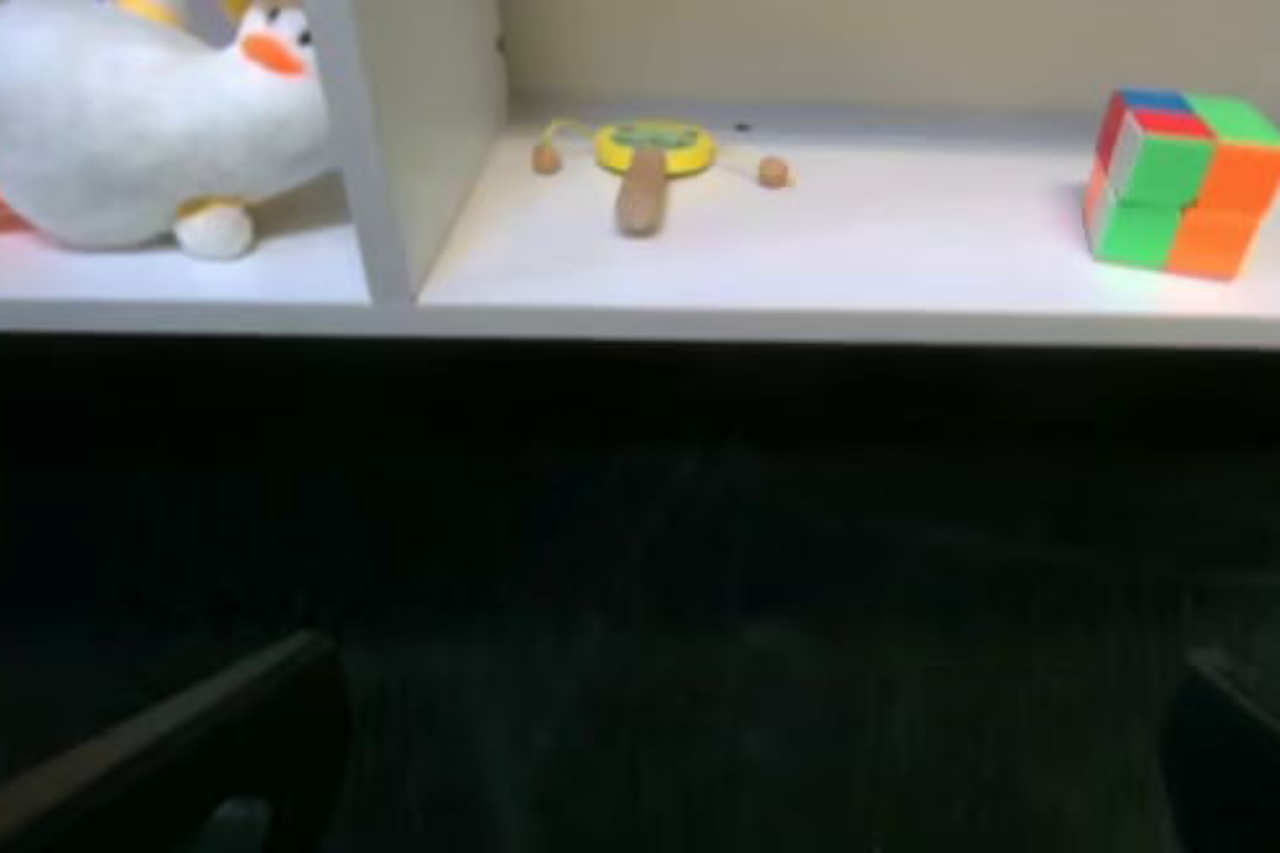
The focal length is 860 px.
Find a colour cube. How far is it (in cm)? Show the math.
Location: (1195, 154)
Endpoints: (1175, 272), (1202, 97)
Size in the image = √((1202 - 1175)² + (272 - 97)²) = 177 px
Actual size ≈ 6.3 cm
Depth = focal length × actual size / size in the image = 860 × 6.3 / 177 = 30.6 cm
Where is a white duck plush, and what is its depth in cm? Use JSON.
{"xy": [139, 128], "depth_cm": 23.9}
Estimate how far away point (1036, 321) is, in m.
0.286
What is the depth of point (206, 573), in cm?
28.1
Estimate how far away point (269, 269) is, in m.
0.268
